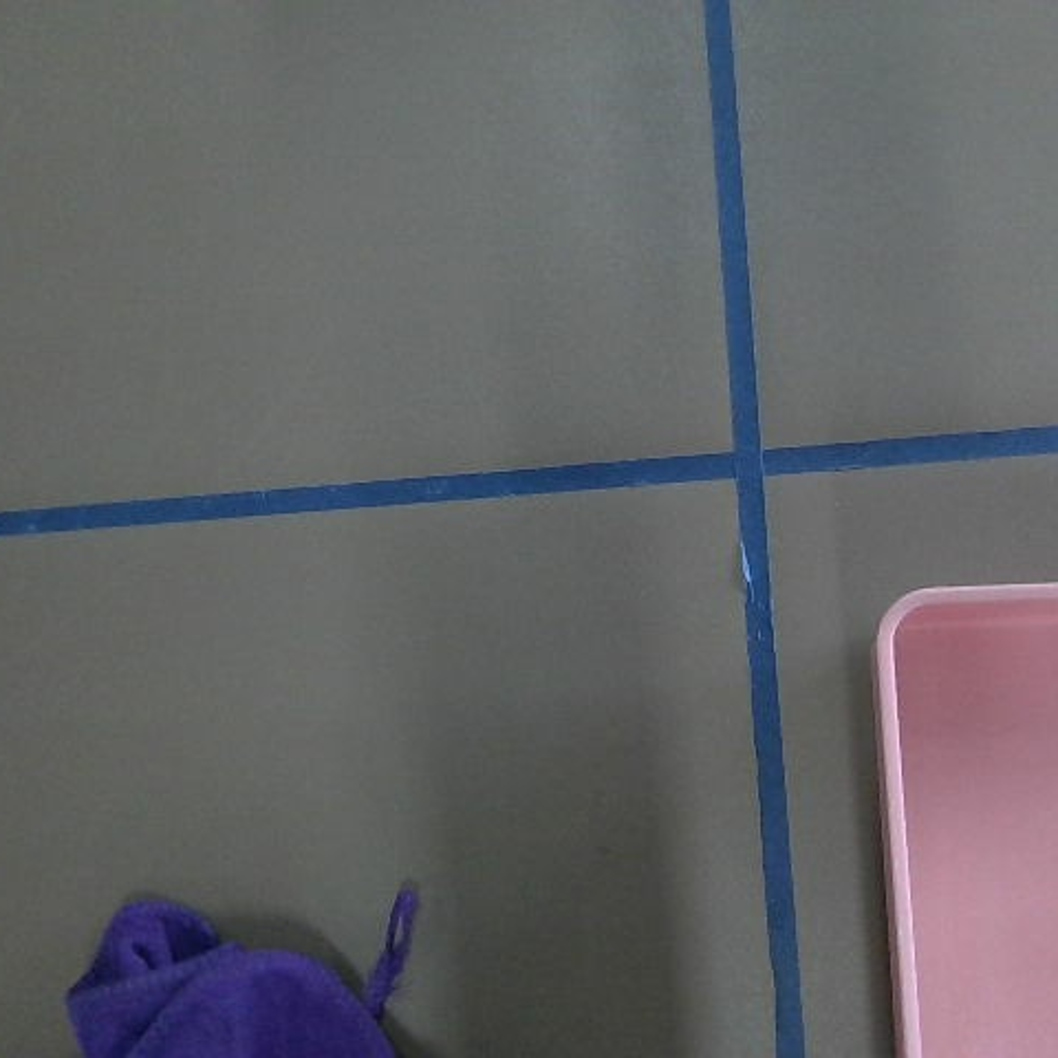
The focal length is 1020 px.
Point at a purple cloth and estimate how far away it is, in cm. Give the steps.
Position in the image: (164, 992)
Opposite edges: (84, 974), (397, 974)
Span in pixels = 397 - 84 = 313 px
Real span ~ 11.9 cm
Distance from the camera = focal length * real span / span in pixels = 1020 * 11.9 / 313 = 38.8 cm
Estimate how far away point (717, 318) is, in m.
0.389
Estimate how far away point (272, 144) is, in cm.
41.5
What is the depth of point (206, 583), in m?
0.401
